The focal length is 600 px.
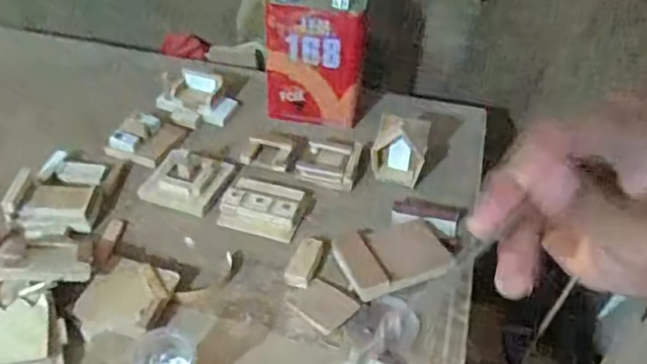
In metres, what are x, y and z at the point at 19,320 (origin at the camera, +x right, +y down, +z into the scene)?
(-0.372, 0.170, 0.740)

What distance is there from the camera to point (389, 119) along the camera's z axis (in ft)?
3.366

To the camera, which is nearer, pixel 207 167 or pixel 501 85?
pixel 207 167

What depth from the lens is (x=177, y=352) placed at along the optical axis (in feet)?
2.308

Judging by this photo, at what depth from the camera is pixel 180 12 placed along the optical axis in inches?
59.40

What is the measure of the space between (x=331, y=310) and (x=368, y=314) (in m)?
0.050

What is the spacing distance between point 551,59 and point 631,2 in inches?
8.33

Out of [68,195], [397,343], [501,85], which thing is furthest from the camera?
[501,85]

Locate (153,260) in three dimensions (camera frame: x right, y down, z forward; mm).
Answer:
(-248, 115, 881)

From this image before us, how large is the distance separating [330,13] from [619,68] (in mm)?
765

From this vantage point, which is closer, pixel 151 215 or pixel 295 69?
pixel 151 215

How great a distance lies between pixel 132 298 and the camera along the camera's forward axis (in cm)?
79.7

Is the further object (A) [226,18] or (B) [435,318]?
(A) [226,18]

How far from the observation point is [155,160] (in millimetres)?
1074

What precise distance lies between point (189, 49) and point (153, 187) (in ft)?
2.120

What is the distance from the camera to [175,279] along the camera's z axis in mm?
833

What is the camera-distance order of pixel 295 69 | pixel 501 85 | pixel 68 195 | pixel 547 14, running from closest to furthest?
pixel 68 195
pixel 295 69
pixel 547 14
pixel 501 85

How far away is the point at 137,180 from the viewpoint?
104.7cm

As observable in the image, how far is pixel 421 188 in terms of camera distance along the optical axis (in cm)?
102.0

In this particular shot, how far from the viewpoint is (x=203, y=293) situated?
2.777 feet

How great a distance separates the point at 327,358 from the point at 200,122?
56.1cm

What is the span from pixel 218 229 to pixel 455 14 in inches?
28.77

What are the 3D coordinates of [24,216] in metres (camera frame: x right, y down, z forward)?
(-0.453, 0.052, 0.916)
